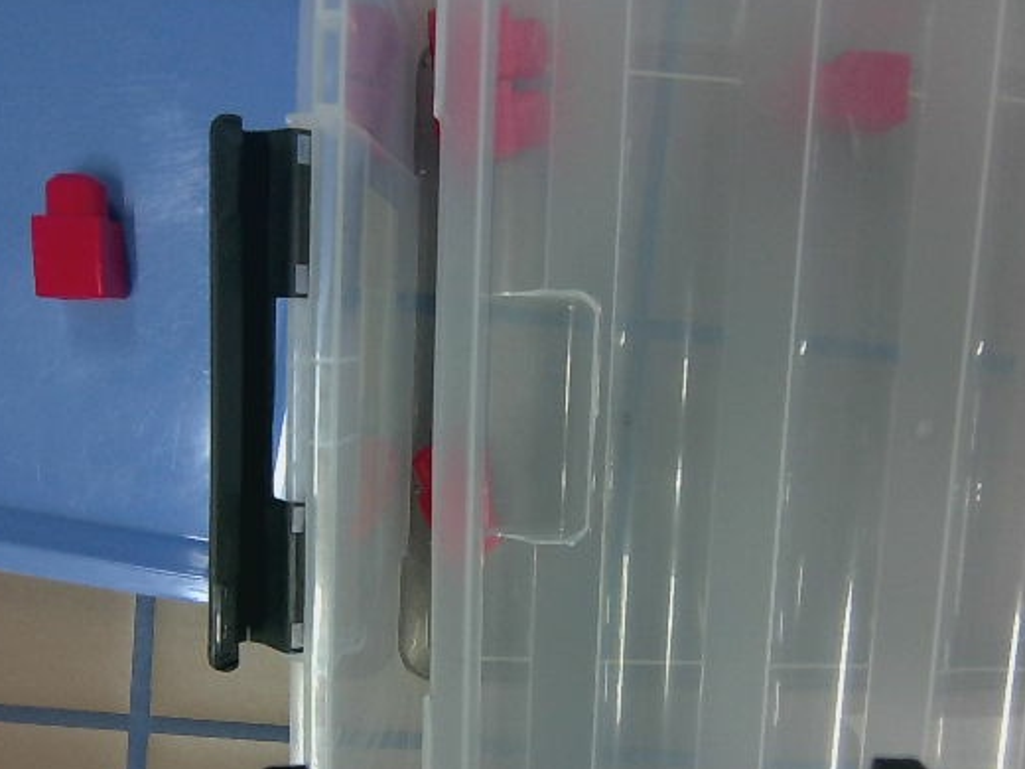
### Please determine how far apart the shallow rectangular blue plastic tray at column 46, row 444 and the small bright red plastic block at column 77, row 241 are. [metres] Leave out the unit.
0.107

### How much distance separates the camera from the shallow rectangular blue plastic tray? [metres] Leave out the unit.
0.457

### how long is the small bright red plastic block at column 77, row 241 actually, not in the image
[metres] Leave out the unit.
0.057

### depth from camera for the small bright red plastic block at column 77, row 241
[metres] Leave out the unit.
0.416

